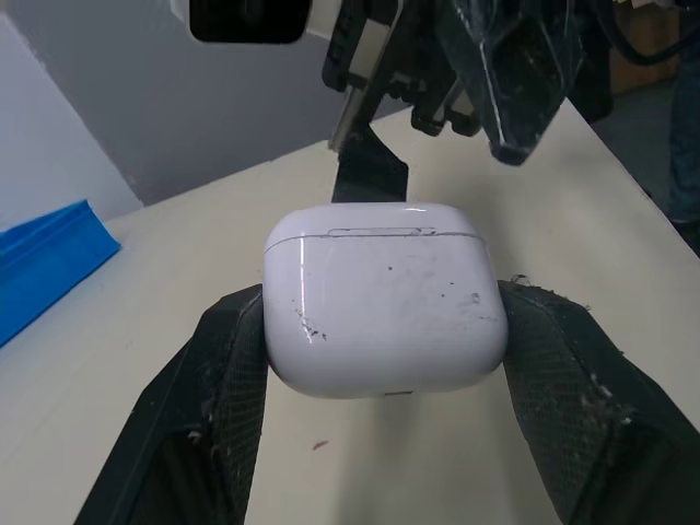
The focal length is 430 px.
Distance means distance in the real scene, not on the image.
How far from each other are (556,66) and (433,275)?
0.045 meters

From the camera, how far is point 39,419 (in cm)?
30.2

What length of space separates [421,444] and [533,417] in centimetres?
8.9

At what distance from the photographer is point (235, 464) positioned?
0.067 metres

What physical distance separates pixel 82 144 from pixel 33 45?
7.45 inches

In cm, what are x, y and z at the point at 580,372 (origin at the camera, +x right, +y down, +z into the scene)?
(3.4, 1.6, 6.4)

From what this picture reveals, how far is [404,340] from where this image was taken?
8.0 cm

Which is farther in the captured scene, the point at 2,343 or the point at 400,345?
the point at 2,343

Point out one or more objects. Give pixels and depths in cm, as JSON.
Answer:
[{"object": "case", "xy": [385, 295], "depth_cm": 8.4}]

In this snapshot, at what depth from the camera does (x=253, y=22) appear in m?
0.138

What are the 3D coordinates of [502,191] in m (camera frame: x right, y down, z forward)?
(0.105, -0.049, 0.296)

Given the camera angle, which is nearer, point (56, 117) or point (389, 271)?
point (389, 271)

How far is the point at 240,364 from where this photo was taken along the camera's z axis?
2.78 inches

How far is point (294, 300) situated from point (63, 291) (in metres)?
0.566

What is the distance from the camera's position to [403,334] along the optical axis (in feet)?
0.265

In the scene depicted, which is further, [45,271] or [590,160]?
[45,271]

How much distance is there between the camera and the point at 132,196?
3.044ft

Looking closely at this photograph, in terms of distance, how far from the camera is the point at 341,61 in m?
0.137
